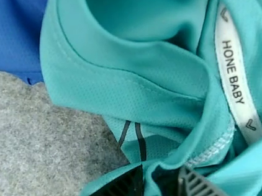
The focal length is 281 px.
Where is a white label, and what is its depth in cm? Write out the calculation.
Pixel: (235, 76)
Edge pixels: (217, 11), (252, 143)
Size in pixels = √((252 - 217)² + (143 - 11)²) = 137 px
Real size ≈ 6.0 cm
Depth = focal length × real size / size in pixels = 281 × 6.0 / 137 = 12.3 cm
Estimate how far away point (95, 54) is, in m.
0.115
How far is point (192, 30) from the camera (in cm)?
12.1
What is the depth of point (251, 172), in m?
0.131
